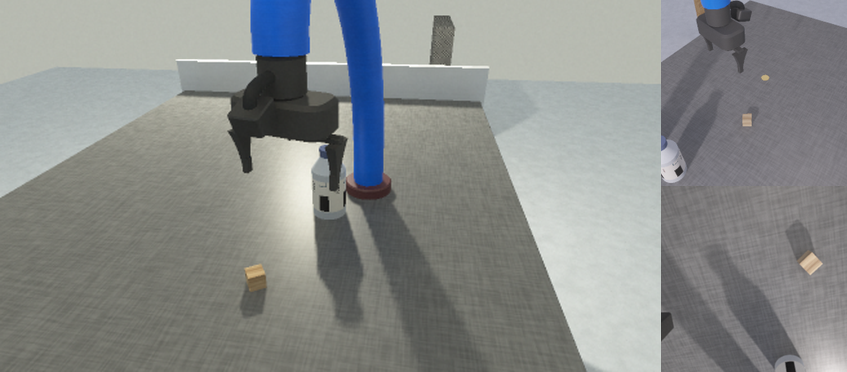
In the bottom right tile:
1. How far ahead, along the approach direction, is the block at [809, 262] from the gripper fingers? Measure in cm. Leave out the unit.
15.5
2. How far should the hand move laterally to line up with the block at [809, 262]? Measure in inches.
right by 2.5
